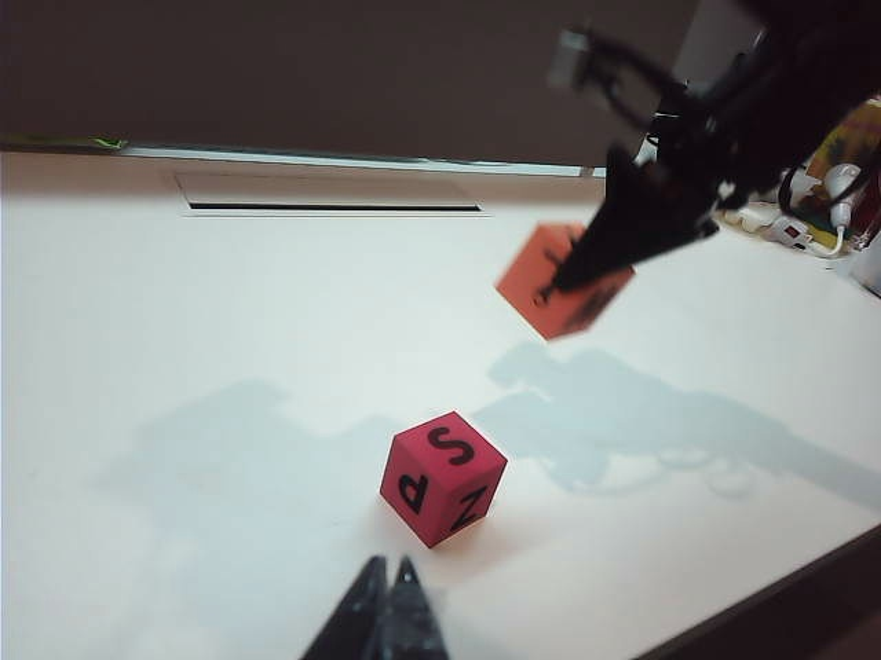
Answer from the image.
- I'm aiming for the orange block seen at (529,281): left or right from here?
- Right
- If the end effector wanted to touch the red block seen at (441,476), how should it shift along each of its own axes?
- Right by 0.1 cm, down by 16.2 cm, forward by 20.3 cm
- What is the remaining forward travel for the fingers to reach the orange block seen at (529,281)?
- About 27.1 cm
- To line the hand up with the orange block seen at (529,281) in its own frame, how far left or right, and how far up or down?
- Right by 5.2 cm, down by 7.2 cm
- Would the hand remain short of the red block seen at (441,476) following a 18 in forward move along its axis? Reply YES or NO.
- NO
